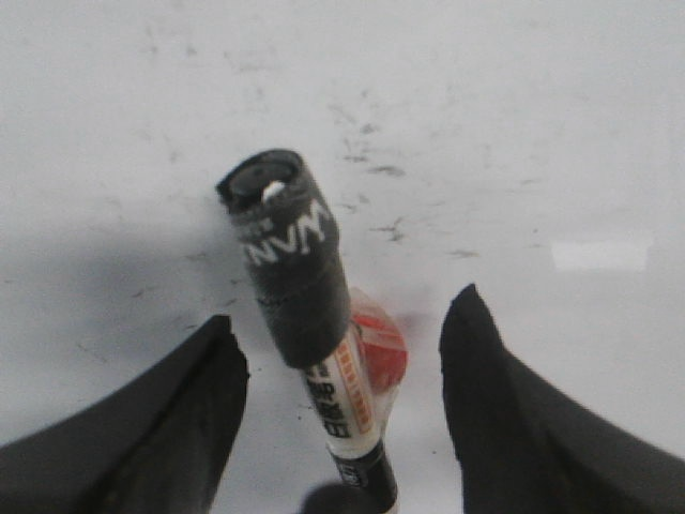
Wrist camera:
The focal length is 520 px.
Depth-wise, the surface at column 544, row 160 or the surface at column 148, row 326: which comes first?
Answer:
surface at column 544, row 160
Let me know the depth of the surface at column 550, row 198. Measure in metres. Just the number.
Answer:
0.125
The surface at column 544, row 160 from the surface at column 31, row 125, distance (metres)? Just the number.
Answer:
0.115
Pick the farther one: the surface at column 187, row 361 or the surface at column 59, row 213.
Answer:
surface at column 59, row 213
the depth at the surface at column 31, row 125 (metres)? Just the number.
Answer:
0.117
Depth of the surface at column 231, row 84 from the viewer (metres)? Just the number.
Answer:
0.111
